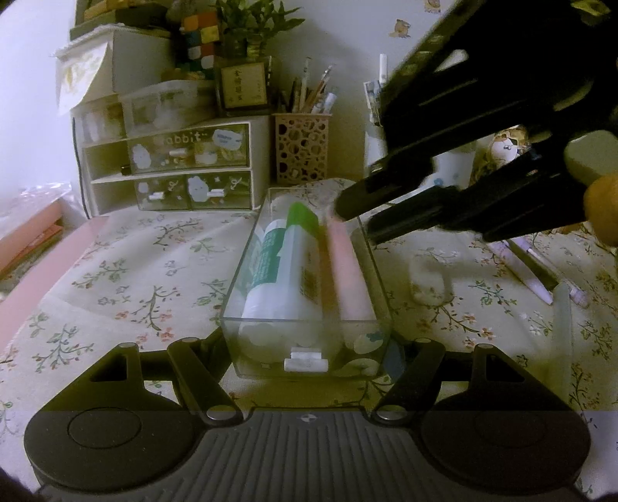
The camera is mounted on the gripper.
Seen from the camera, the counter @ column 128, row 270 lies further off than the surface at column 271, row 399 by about 7.9 centimeters.
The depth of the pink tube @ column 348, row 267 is 14.6 centimeters.
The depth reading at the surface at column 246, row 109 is 31.6 centimeters.
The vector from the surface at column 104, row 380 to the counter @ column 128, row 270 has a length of 16.6 centimeters.
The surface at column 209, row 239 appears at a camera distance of 24.5 centimeters.
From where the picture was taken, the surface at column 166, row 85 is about 21.0 centimeters away.
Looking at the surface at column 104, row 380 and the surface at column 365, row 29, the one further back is the surface at column 365, row 29.
